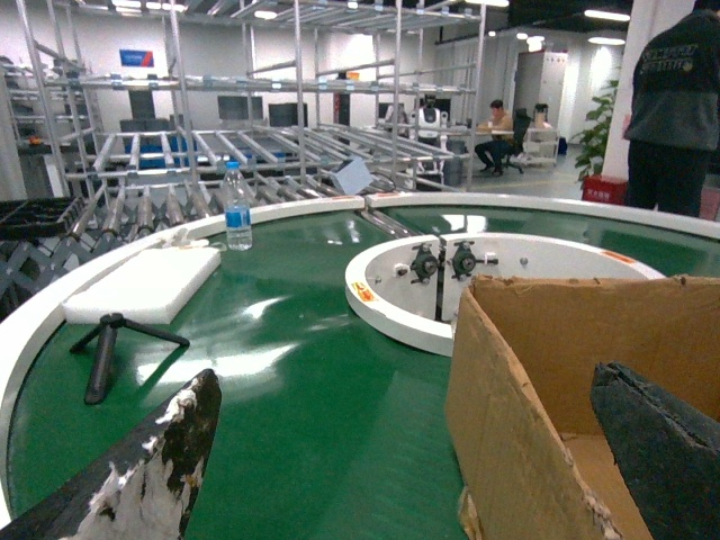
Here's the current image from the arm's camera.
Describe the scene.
A curved green work surface with a white rim holds a water bottle, a white slab, a small black tripod and an open cardboard box. Behind it are metal racks with rollers in a brightly lit workspace. One person sits at a desk in the background, and another in dark clothing stands at the right.
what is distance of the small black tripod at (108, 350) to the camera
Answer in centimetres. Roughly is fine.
roughly 63 centimetres
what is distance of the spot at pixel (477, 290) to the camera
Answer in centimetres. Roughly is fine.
roughly 44 centimetres
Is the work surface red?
No, the work surface is green.
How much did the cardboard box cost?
I can't tell the box's cost from the photo.
